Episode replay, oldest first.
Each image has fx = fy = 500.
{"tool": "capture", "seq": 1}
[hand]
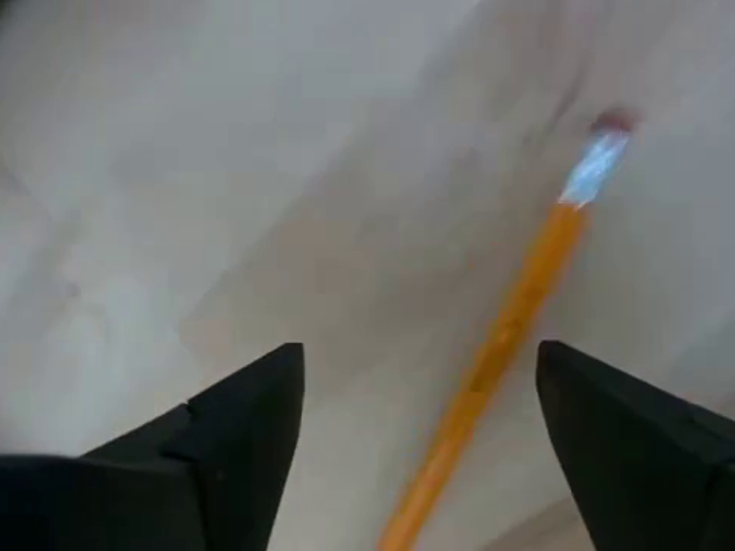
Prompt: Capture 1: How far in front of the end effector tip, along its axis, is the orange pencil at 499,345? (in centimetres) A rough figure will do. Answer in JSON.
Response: {"answer_cm": 1}

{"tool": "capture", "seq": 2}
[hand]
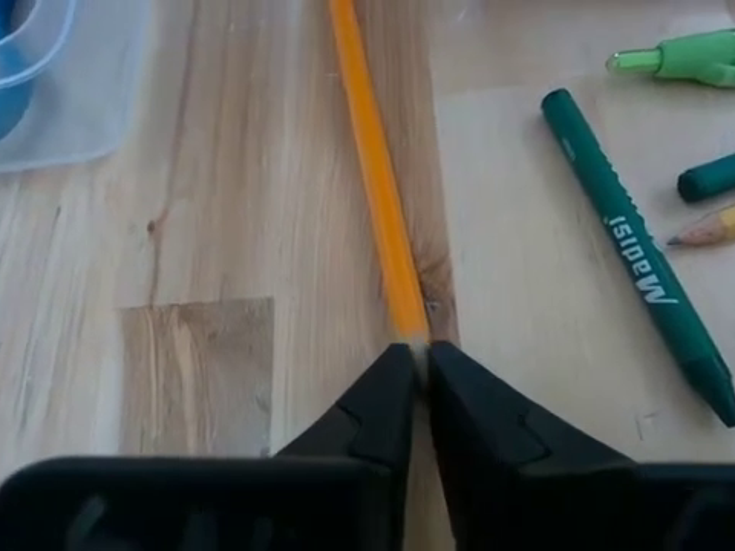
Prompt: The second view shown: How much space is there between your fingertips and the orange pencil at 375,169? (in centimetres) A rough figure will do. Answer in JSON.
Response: {"answer_cm": 5}

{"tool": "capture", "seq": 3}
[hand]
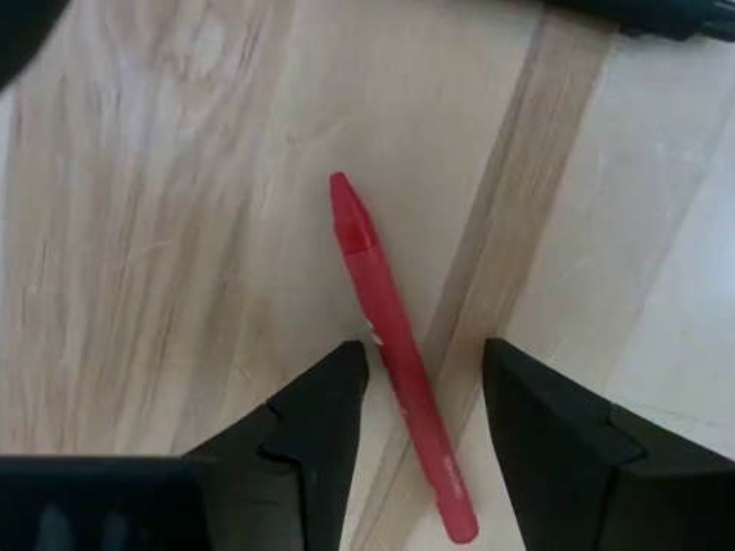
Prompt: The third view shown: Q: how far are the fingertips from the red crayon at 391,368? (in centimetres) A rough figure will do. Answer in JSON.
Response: {"answer_cm": 2}

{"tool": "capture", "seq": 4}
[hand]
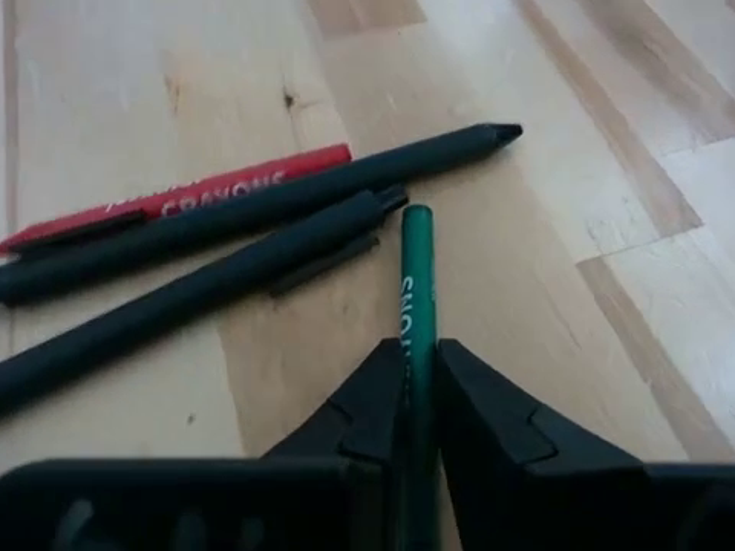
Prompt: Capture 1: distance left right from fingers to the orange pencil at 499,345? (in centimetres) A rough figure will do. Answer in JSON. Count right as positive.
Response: {"right_cm": 2}

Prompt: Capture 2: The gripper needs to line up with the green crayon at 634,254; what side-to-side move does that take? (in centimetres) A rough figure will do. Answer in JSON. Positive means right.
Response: {"right_cm": 5}

